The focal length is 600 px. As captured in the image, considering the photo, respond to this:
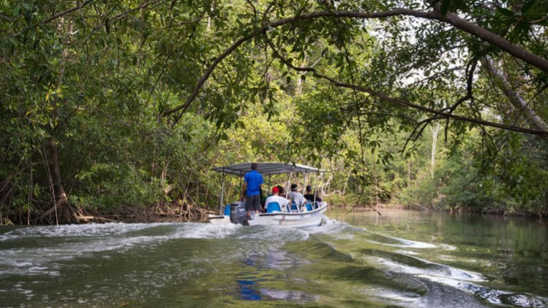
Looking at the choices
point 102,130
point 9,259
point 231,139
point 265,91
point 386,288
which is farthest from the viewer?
point 231,139

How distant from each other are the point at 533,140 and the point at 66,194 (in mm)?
13875

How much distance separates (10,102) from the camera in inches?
434

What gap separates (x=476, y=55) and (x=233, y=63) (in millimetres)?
3057

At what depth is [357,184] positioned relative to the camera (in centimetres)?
649

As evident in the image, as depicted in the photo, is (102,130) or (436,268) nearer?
(436,268)

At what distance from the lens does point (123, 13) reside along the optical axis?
5.63 meters

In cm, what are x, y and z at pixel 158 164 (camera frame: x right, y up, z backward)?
(-428, -40, -2247)

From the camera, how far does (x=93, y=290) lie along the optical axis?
705cm

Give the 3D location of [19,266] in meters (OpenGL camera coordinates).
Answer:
(-3.69, -1.64, -8.81)

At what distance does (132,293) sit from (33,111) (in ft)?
18.4

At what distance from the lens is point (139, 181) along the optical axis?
1882 centimetres

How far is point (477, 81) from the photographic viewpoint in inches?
420

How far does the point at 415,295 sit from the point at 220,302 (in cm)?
241

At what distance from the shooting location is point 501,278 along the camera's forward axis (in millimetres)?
9084

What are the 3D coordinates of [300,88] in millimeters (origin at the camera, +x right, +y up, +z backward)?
(1480, 3665, -33369)

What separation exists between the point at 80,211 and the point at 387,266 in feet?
38.5

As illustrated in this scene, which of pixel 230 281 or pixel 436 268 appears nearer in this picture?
pixel 230 281

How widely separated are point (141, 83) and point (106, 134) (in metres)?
11.0

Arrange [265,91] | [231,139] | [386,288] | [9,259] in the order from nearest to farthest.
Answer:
[265,91] < [386,288] < [9,259] < [231,139]

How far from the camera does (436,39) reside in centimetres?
989

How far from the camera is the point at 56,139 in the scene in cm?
1672

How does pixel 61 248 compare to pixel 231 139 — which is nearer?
pixel 61 248
